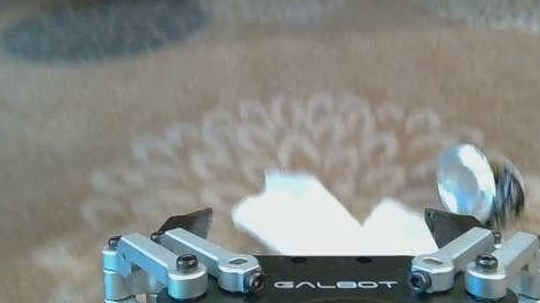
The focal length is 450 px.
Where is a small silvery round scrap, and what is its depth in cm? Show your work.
Pixel: (480, 186)
Opposite edges: (436, 168), (523, 203)
Size in pixels = sqrt((523 - 436)^2 + (203 - 168)^2) = 94 px
True size: about 7.5 cm
Distance = focal length * true size / size in pixels = 450 * 7.5 / 94 = 35.9 cm
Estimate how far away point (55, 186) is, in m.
0.440
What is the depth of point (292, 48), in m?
0.717
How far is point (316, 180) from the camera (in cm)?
43.9
